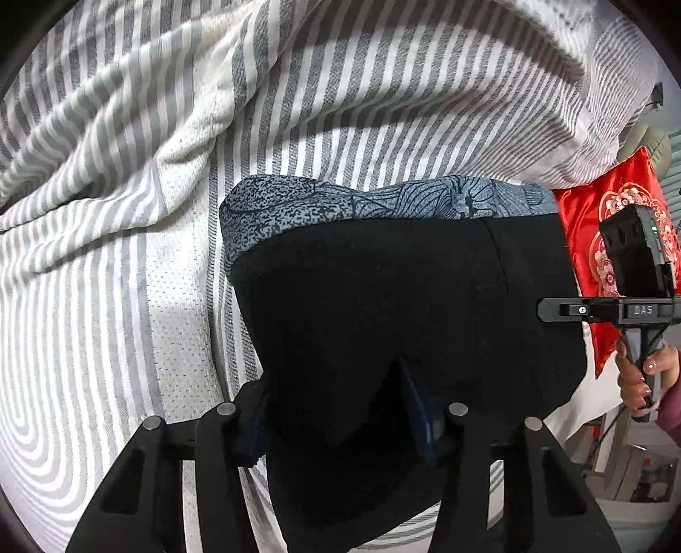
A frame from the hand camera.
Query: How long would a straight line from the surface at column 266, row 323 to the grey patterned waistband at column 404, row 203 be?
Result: Around 9.9 centimeters.
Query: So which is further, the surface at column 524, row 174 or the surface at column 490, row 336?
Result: Probably the surface at column 524, row 174.
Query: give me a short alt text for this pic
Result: grippers over black clothing on striped bedding
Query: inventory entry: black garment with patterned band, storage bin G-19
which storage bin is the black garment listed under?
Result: it's listed under storage bin G-19.
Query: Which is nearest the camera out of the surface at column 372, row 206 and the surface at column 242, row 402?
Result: Should be the surface at column 242, row 402.
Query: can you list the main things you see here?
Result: there's a black garment with a grey patterned band, a striped cover, a shiny red cushion, dark gripper jaws and a hand holding another device.
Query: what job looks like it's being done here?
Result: handling or folding a garment
